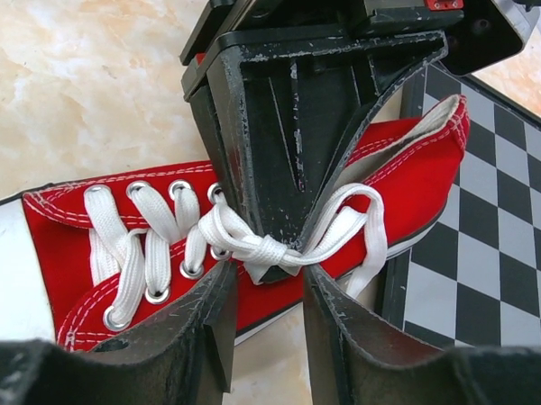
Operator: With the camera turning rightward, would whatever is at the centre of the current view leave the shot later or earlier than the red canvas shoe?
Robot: later
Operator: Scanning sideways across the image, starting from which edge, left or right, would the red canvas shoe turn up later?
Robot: right
